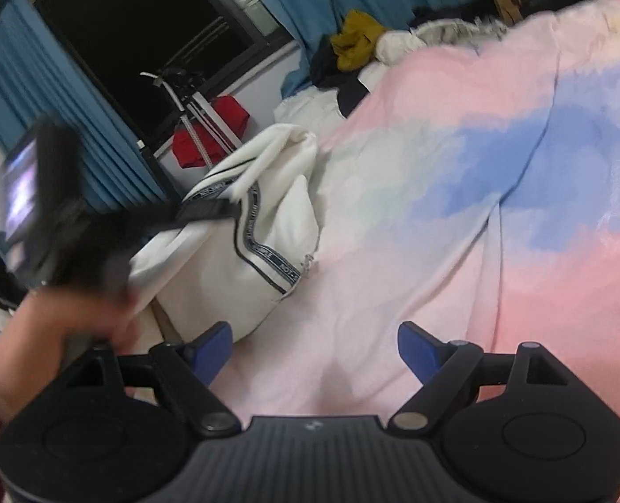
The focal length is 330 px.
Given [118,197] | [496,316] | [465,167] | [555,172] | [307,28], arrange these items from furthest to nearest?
[118,197], [307,28], [465,167], [555,172], [496,316]

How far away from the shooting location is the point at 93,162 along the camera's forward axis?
1.631m

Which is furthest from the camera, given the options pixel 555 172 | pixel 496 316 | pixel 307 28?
pixel 307 28

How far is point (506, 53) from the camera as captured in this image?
14.45 inches

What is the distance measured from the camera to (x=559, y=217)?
0.677 ft

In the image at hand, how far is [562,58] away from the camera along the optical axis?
0.292 metres

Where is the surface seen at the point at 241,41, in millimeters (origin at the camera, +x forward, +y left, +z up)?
(1494, 377, 1136)

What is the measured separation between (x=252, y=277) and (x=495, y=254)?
0.215m

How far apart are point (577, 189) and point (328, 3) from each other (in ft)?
4.747

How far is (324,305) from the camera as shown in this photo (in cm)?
27.7

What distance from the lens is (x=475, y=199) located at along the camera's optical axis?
27.0cm

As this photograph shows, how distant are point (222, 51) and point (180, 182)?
2.543 feet

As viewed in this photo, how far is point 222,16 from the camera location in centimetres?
139.7

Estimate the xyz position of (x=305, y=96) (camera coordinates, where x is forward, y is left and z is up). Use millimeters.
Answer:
(1208, 22, 614)

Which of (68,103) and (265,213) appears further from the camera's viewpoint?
(68,103)

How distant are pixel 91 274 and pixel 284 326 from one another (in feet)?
0.580

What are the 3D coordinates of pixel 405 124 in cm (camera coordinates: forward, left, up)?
(41.3, -12.8, 17.3)

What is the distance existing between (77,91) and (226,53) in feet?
2.962

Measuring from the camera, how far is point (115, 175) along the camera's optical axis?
1.684 meters

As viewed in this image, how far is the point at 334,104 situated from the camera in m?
1.052

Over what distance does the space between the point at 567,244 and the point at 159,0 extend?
2067 mm

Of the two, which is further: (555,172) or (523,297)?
(555,172)

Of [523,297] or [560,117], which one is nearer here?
[523,297]
